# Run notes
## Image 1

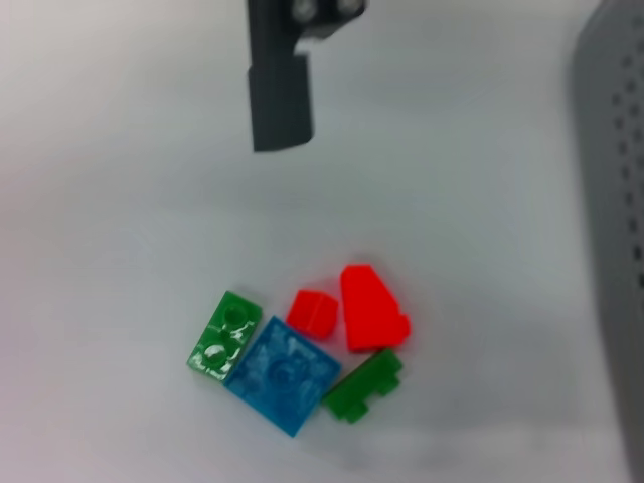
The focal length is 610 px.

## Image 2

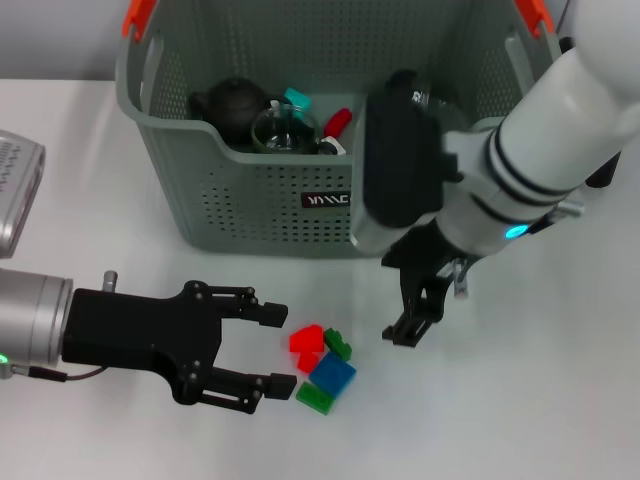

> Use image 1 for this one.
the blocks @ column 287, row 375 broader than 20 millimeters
yes
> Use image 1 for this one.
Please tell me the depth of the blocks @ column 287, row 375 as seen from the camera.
about 228 millimeters
